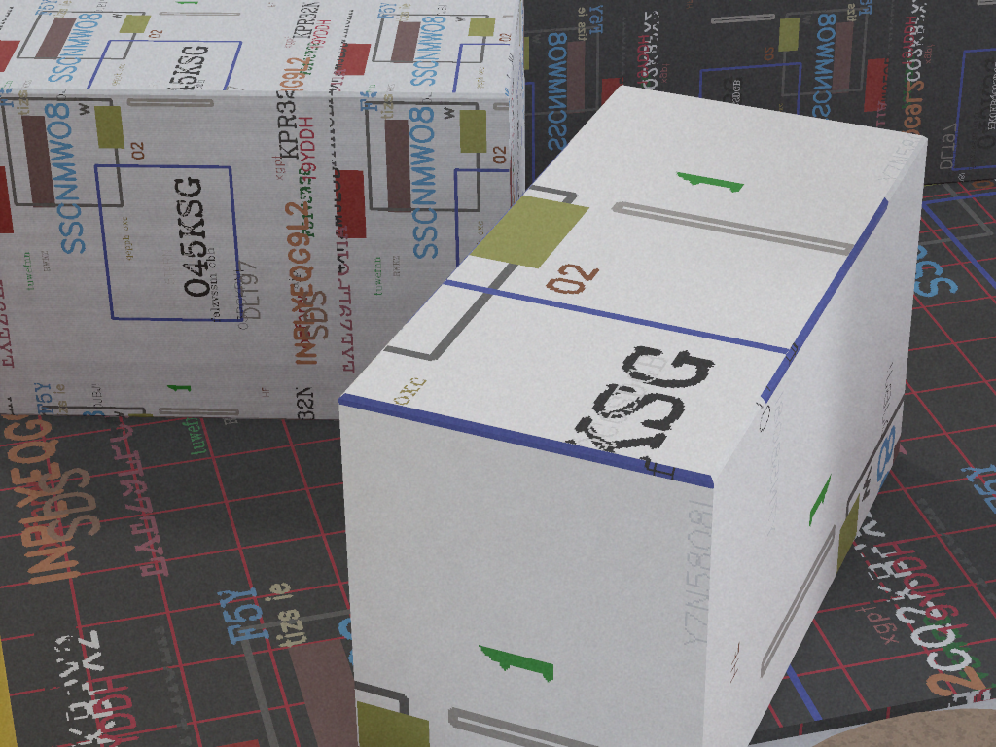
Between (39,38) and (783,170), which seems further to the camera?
(39,38)

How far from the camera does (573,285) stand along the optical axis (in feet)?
1.311

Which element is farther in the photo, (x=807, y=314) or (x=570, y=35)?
(x=570, y=35)

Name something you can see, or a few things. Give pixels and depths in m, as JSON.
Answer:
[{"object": "box", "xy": [632, 433], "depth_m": 0.361}]

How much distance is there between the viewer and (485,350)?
38.2 cm

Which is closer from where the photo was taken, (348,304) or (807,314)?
(807,314)

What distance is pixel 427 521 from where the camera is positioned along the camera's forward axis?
0.377 m

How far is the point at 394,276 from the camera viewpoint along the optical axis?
47.8 cm

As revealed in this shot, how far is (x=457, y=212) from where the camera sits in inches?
18.49

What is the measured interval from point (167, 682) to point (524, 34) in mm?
191

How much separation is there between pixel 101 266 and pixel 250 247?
0.031 m

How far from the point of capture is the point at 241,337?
487mm

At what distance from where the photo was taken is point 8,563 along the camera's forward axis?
457 millimetres

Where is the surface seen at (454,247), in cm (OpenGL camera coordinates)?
(-0.9, 2.5, -47.4)

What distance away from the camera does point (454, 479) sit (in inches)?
14.59

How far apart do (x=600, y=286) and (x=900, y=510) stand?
10.1 centimetres

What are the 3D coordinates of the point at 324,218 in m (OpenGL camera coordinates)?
(-0.034, 0.031, -0.472)

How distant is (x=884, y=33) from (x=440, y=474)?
234 mm
